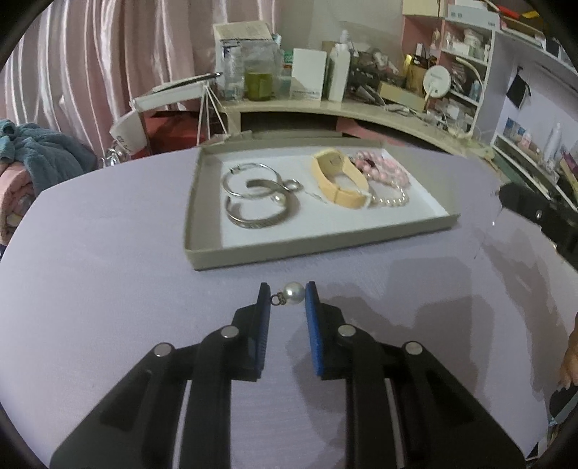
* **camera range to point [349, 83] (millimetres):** 758
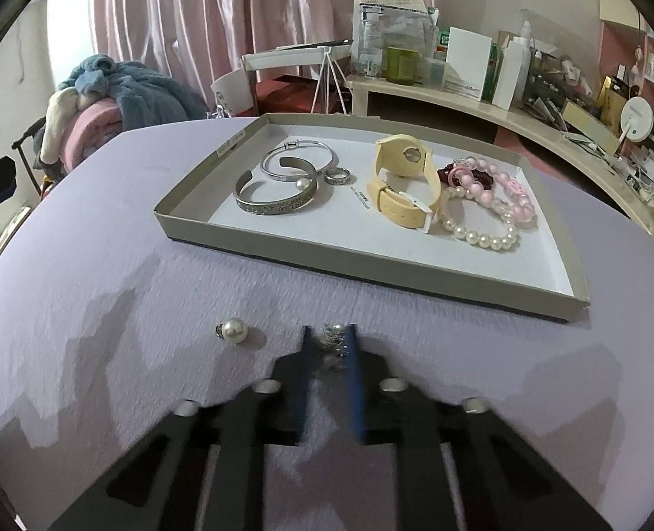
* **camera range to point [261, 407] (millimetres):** 70
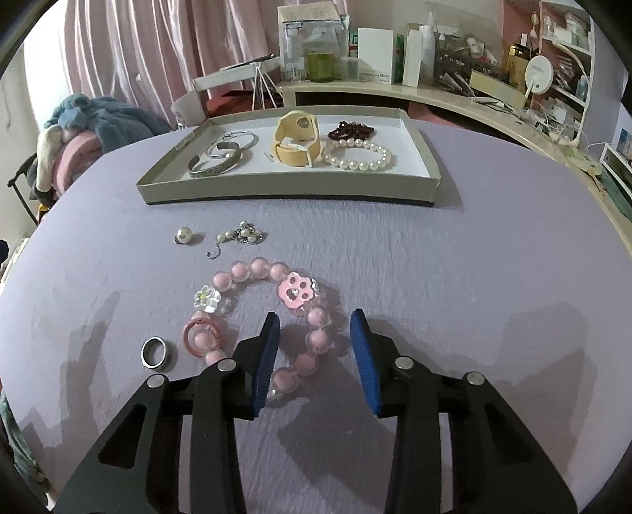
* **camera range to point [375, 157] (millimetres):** 237
